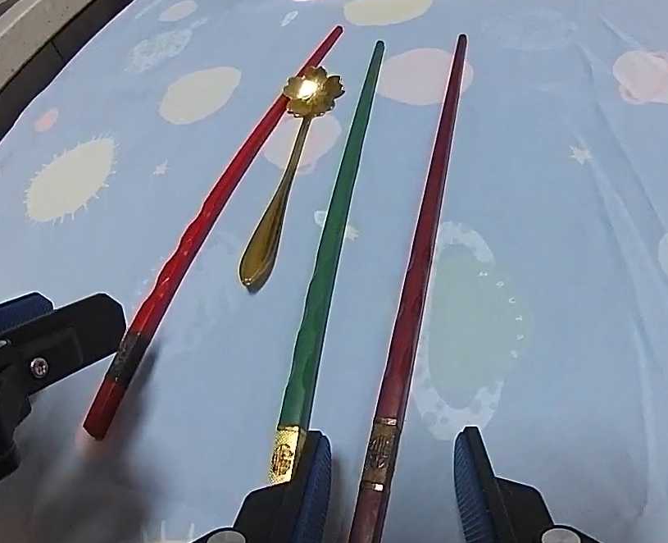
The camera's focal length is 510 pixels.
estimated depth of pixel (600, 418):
5in
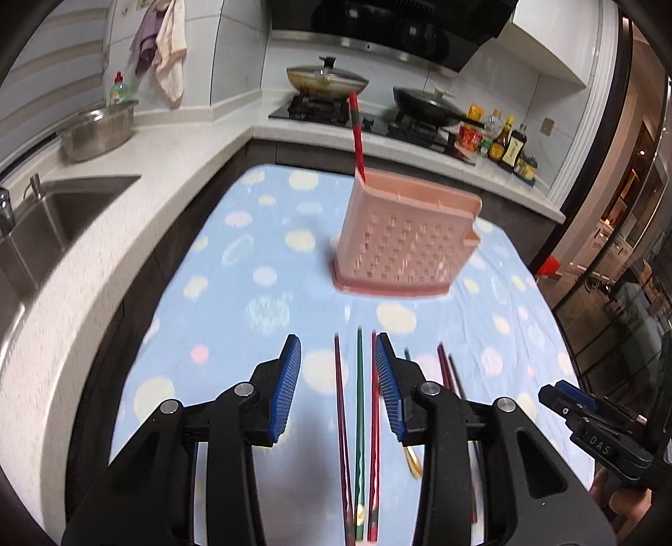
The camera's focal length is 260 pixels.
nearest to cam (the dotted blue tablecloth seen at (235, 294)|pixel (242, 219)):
the dotted blue tablecloth seen at (235, 294)
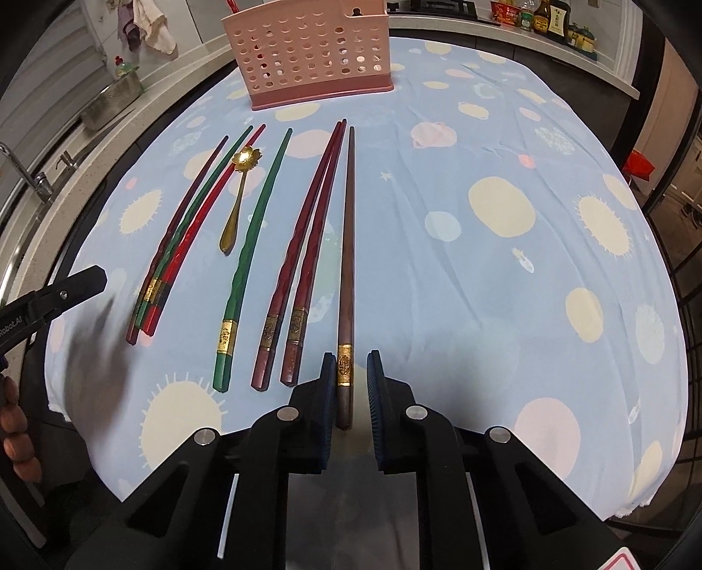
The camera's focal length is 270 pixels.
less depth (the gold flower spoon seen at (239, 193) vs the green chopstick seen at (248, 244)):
the green chopstick
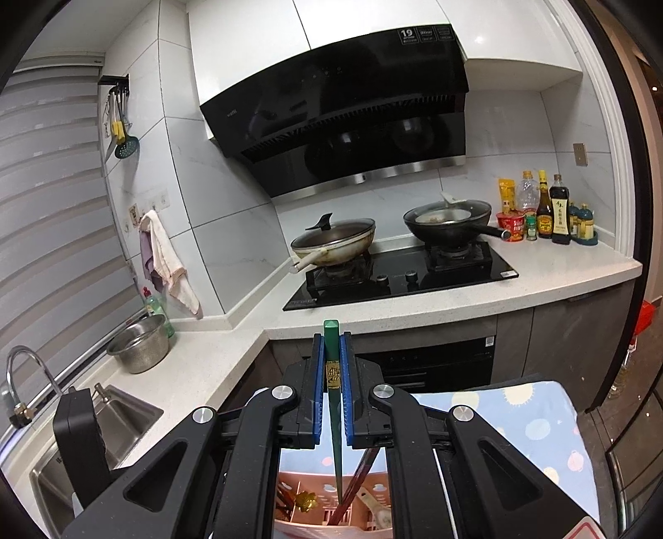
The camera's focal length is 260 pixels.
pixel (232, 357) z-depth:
25in
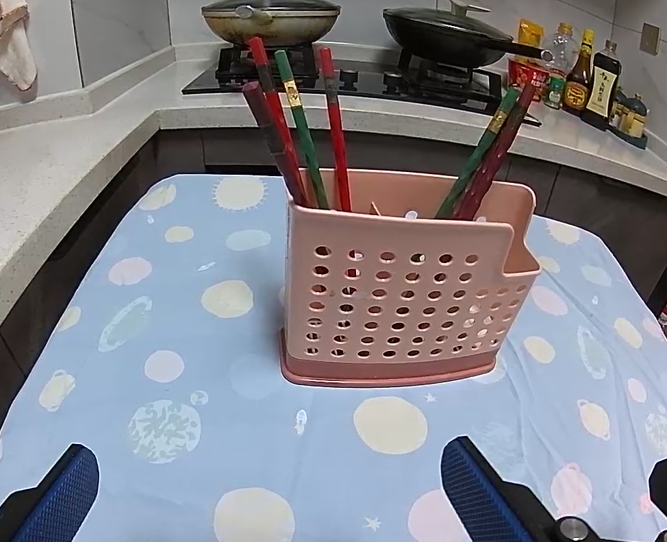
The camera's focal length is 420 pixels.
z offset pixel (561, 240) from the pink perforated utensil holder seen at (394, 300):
10in
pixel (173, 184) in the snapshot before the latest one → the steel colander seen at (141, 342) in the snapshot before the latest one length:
20in
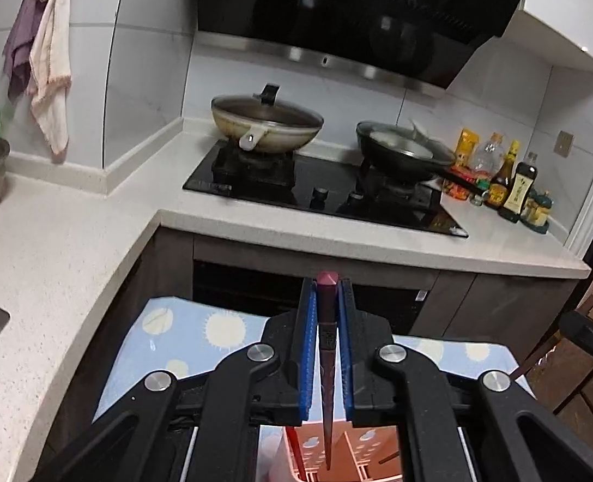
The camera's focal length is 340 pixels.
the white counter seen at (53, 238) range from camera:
19in
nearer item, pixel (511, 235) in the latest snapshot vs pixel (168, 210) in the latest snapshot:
pixel (168, 210) in the latest snapshot
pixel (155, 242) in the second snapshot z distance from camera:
12in
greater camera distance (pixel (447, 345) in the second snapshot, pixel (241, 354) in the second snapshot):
pixel (447, 345) in the second snapshot
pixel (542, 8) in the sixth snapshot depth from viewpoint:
23in
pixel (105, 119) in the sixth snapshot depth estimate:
23in
